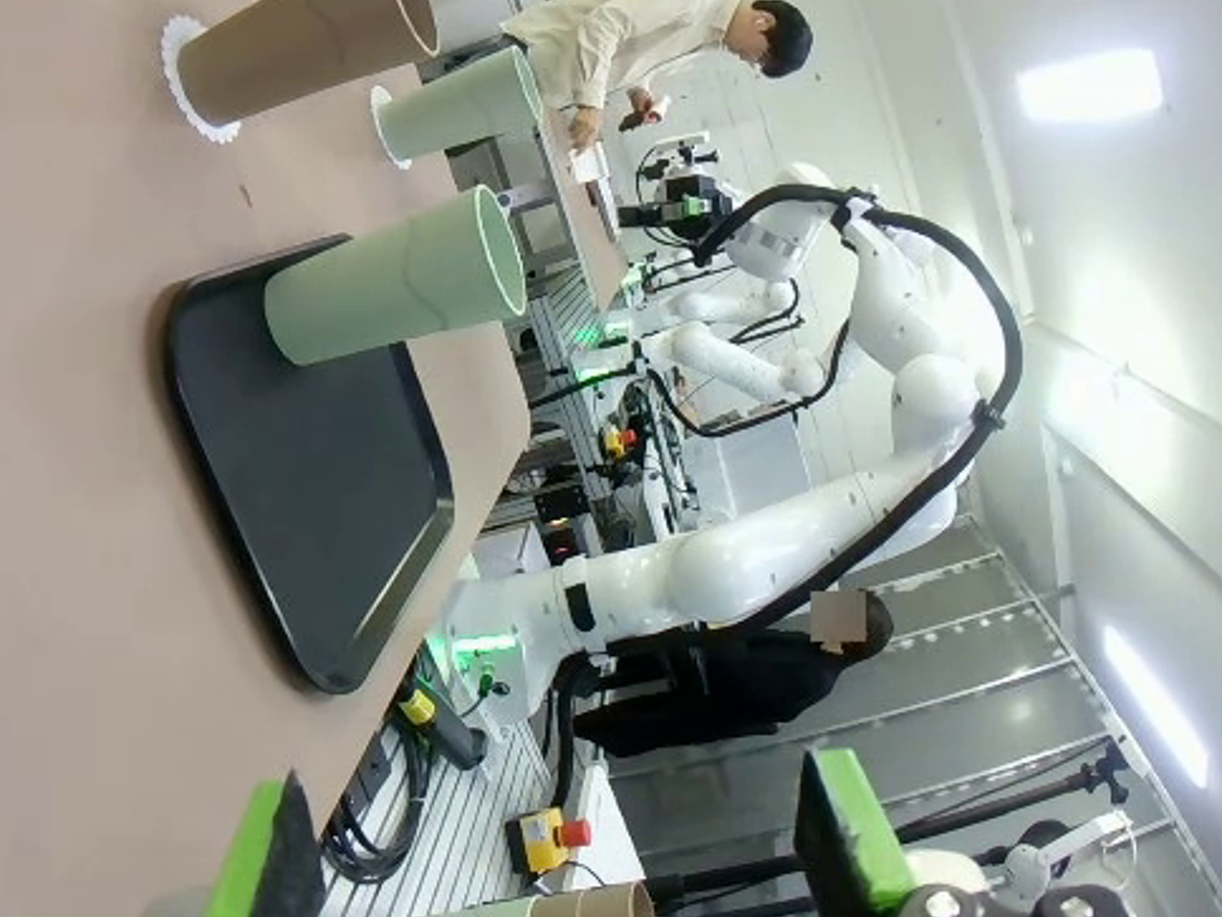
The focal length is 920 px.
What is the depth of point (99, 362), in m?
0.402
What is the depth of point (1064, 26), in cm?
281.6
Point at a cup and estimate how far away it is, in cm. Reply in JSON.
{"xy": [443, 269], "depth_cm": 53.5}
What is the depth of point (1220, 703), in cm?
285.4
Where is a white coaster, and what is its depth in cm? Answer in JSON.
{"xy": [180, 29], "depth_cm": 53.2}
